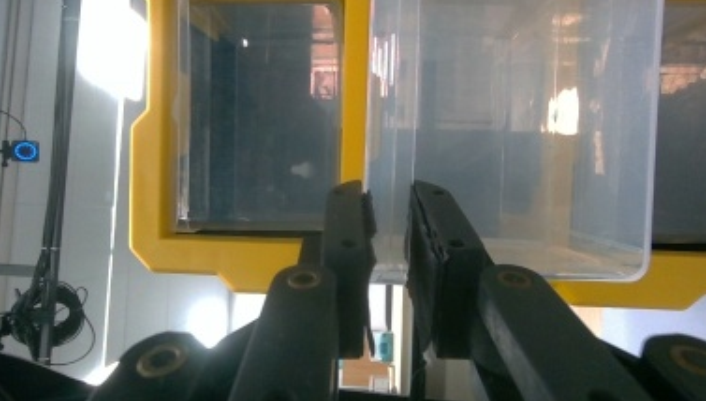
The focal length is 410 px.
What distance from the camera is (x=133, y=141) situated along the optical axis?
18.8 centimetres

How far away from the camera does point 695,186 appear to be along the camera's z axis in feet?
0.649

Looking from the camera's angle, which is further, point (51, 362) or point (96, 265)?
point (96, 265)

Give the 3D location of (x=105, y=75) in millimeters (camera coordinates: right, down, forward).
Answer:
(-1198, -604, 1925)

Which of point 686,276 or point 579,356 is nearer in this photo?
point 579,356

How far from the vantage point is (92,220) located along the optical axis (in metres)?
1.963

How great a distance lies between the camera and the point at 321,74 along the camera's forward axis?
19.8 centimetres

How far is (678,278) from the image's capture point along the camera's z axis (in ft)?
0.607

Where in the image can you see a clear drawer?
(512,115)

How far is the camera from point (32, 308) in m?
1.619

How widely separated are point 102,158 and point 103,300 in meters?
0.707

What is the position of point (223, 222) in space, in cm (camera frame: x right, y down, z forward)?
(-6.4, 1.1, 20.2)

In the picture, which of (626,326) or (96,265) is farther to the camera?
(96,265)

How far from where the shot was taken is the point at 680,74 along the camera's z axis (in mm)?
194

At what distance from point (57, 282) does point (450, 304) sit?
210.9 cm

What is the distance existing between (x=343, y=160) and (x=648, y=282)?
15.0 centimetres

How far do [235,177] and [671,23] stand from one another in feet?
0.726

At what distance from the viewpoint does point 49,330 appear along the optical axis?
1.669 meters
